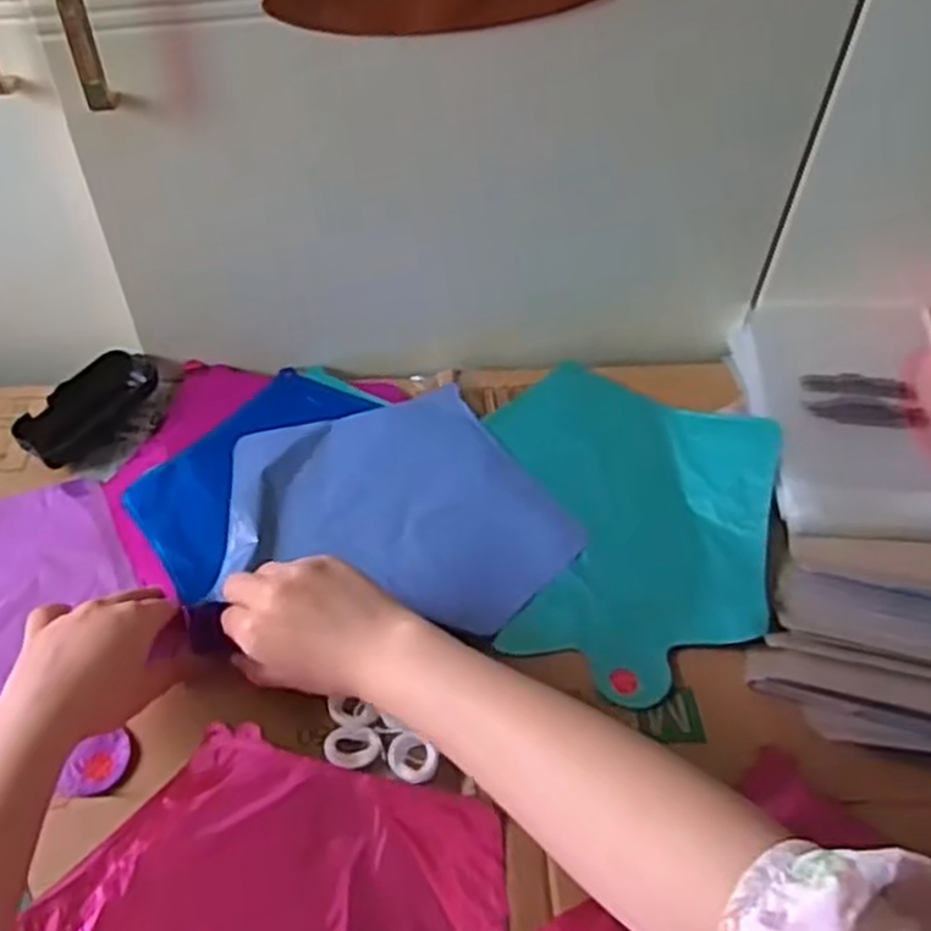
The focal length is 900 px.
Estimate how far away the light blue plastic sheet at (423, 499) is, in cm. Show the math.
Edges: (227, 536), (583, 536)
Physical span ≈ 23.6 cm
Span in pixels = 583 - 227 = 356 px
Distance from the camera = focal length × physical span / span in pixels = 900 × 23.6 / 356 = 59.7 cm
